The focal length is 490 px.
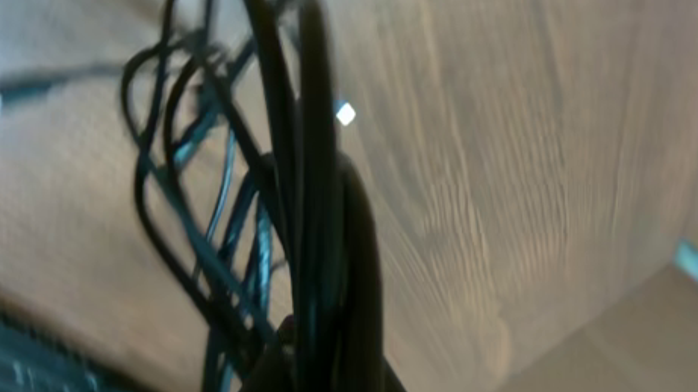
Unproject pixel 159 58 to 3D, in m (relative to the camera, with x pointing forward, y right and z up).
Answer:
(0.285, -0.113, 0.082)

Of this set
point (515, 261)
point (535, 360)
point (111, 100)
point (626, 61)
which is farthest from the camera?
point (535, 360)

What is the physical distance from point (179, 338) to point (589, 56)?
1.531 ft

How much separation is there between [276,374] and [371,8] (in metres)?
0.306

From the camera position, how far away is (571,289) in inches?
31.70

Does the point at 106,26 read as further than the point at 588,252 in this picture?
No

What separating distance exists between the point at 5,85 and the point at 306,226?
0.264m

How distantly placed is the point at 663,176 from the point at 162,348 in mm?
696

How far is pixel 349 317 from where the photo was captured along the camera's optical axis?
0.240ft

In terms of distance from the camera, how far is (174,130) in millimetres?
317

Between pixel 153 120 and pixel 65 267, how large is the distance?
0.129 m

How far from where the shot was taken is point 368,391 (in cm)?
6.6

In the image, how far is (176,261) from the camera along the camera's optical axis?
376mm

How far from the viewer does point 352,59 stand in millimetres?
350

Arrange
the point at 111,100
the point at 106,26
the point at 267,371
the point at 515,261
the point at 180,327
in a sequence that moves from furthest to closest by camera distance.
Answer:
the point at 515,261, the point at 180,327, the point at 111,100, the point at 106,26, the point at 267,371

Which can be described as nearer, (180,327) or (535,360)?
(180,327)

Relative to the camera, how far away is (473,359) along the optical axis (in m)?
0.783

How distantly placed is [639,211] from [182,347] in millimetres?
668

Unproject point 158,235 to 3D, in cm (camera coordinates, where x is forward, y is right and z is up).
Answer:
(35.8, -14.0, -2.9)

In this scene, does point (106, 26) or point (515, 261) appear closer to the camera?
point (106, 26)

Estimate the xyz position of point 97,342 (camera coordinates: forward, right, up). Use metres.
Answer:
(0.397, -0.205, -0.119)

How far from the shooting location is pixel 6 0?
0.761ft

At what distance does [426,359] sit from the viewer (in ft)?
2.309
